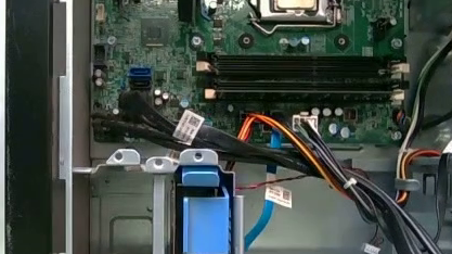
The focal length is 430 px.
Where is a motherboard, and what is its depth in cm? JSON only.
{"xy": [237, 10], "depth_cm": 33.4}
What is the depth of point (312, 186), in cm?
35.3
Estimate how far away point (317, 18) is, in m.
0.329
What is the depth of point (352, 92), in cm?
30.2
